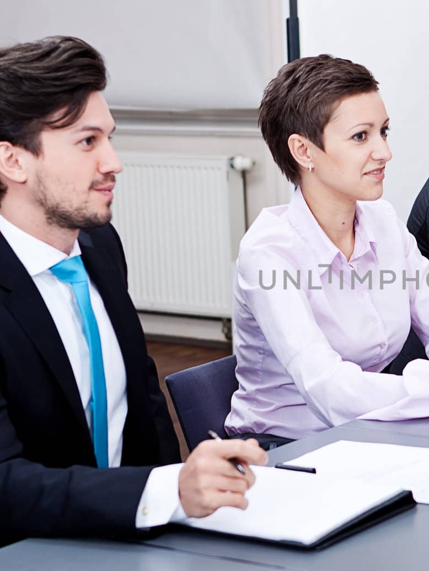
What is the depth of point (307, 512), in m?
2.769
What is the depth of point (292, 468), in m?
2.918
